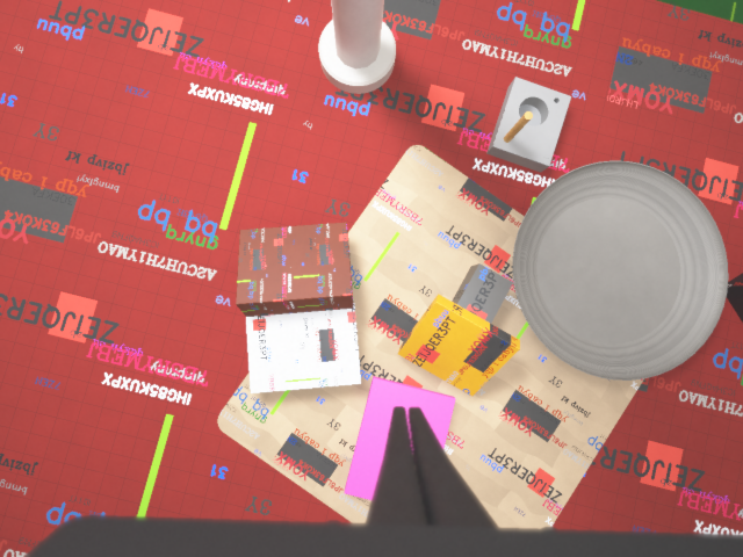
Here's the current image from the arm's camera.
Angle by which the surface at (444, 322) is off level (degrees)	39
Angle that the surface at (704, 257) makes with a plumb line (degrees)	63
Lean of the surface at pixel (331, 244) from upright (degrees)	69
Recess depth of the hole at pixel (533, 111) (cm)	1.8
